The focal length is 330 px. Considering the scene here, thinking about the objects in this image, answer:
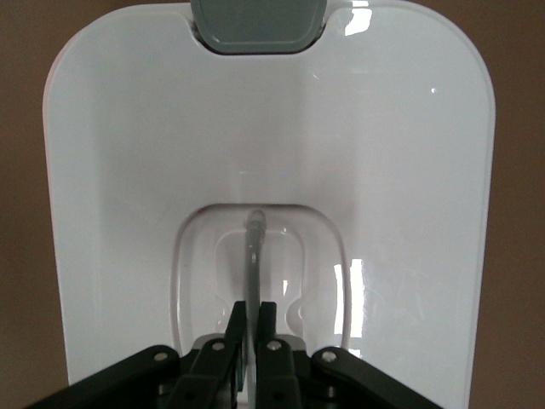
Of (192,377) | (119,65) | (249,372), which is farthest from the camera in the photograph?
(119,65)

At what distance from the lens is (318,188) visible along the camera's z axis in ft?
0.539

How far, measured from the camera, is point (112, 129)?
0.550 feet

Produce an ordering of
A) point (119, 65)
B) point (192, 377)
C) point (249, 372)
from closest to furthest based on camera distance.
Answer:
point (192, 377) < point (249, 372) < point (119, 65)

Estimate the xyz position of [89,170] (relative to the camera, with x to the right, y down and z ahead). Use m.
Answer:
(-0.097, -0.020, 0.172)

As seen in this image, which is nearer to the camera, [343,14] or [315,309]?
[343,14]

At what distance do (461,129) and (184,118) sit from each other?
0.134 metres

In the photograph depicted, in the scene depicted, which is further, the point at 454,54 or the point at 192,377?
the point at 454,54

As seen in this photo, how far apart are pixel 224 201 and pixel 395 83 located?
10.0 centimetres

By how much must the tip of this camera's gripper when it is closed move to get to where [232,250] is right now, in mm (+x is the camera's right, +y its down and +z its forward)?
(-12, -40, 7)

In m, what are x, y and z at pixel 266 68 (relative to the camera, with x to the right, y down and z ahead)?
(-0.004, -0.066, 0.155)

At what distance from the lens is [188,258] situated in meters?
0.174

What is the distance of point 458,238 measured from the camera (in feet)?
0.547

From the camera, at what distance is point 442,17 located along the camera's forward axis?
6.00 inches

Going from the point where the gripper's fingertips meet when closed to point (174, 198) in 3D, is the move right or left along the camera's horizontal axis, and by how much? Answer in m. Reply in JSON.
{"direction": "left", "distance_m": 0.041}

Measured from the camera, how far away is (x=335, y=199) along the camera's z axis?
165mm

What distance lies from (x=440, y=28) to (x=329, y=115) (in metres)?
0.063

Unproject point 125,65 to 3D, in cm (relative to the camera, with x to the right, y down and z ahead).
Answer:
(-7.5, -7.2, 16.4)

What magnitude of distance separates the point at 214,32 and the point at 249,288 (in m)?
0.118

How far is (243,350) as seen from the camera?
13.7 cm

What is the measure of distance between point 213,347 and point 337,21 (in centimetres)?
14.8

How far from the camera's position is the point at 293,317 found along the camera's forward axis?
7.02 inches

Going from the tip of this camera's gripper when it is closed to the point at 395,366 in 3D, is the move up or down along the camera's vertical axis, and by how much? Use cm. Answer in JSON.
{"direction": "down", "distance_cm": 2.4}

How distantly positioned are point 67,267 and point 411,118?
201 millimetres

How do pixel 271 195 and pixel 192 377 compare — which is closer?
pixel 192 377

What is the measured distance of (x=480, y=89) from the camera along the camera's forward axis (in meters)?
0.155

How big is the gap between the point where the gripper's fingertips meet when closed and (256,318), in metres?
0.019
